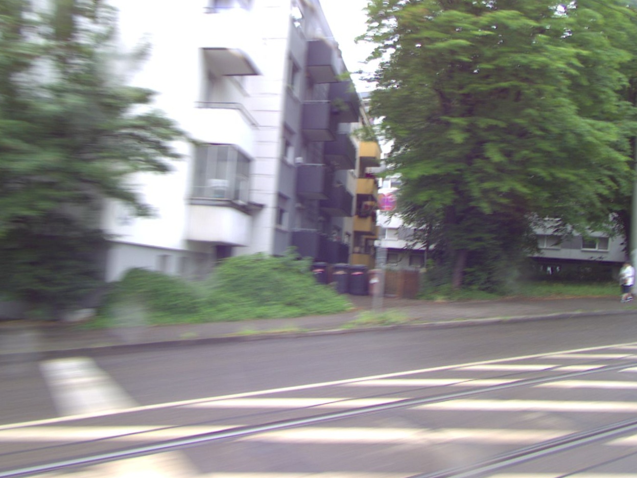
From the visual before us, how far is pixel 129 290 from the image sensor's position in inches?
437

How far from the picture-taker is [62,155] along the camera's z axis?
8.81m

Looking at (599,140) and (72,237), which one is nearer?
(72,237)

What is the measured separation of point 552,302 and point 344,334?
9645mm

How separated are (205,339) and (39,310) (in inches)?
144

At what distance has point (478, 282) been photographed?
757 inches

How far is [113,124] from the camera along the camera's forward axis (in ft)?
28.6

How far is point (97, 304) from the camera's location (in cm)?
1079

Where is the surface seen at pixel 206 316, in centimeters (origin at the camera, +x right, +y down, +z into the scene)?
(-253, 166, 1107)

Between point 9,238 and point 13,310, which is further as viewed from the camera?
point 13,310

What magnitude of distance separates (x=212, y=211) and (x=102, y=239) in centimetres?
447

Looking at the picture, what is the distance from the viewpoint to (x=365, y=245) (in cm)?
4715

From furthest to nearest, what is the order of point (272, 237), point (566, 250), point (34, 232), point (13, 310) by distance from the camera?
point (566, 250) → point (272, 237) → point (13, 310) → point (34, 232)

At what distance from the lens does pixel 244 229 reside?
53.5 ft

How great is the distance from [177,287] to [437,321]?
6.28 meters

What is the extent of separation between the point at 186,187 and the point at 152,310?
4.82 m

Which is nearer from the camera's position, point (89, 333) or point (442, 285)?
point (89, 333)

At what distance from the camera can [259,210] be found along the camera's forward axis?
61.8 feet

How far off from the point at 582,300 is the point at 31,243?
17.4m

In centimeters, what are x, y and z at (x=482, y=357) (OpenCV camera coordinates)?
(250, 175, 792)

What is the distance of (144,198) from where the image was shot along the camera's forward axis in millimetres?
12269

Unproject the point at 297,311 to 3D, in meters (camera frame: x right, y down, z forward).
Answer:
(-0.54, 1.75, 12.54)

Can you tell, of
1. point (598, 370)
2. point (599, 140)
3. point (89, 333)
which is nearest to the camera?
point (598, 370)
